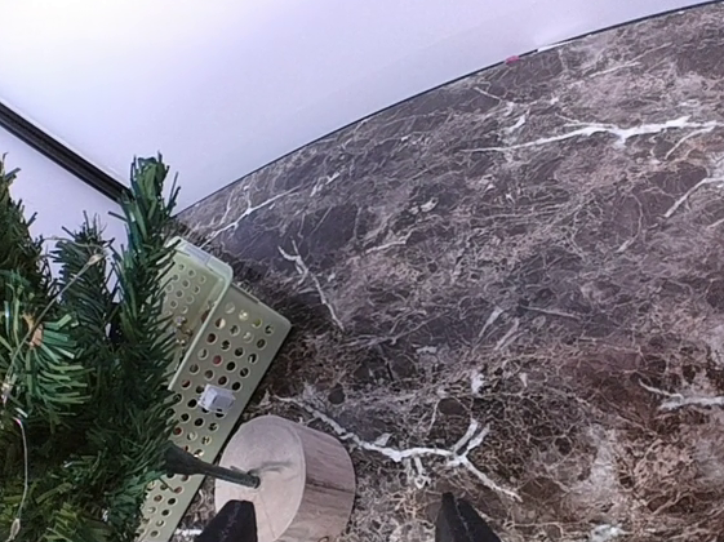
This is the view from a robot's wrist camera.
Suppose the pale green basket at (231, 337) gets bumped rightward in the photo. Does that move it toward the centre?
yes
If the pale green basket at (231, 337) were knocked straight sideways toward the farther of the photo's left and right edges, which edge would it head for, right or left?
right
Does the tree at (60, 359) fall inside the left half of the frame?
yes
